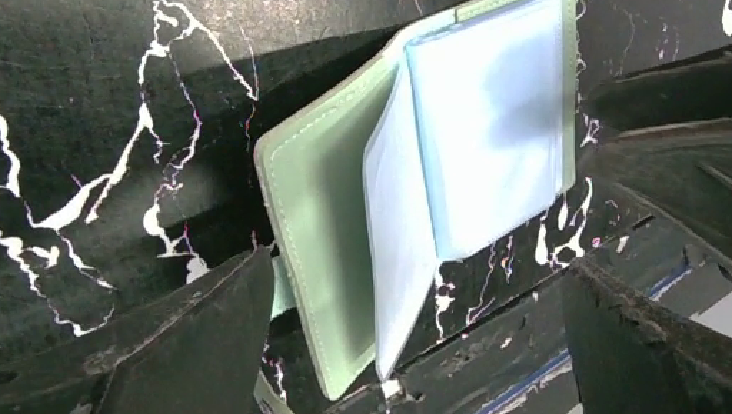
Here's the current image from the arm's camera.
**Question:** When you look at this picture and think about how far things are from the camera, which would you say is nearer, the spot at pixel (13, 341) or the spot at pixel (698, 264)?
**Answer:** the spot at pixel (13, 341)

**Question:** What's the range from the camera to the spot at pixel (252, 193)?
**Answer:** 204 mm

**Question:** What's the z-distance of the spot at pixel (3, 183) from the camera?
**Answer:** 163 mm

